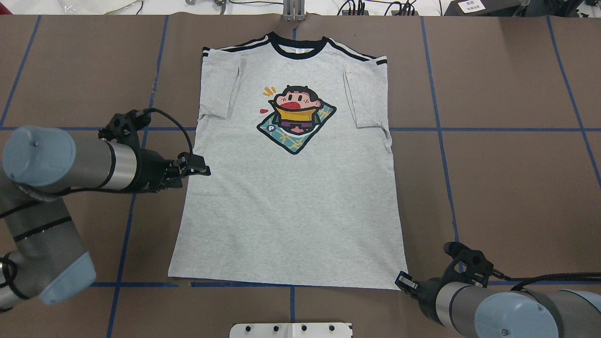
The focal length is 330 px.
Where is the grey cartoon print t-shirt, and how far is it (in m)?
(293, 134), 0.885 m
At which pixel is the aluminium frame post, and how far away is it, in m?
(293, 10), 0.990 m
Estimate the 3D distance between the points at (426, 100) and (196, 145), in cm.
65.1
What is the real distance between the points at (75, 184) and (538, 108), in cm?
111.4
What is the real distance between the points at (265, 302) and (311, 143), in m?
0.407
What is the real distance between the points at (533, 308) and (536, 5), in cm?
119.3
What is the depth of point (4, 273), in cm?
45.2
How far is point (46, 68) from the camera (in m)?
0.960
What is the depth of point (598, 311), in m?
0.419
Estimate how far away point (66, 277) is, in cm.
47.9
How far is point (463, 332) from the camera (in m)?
0.463
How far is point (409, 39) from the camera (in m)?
1.017
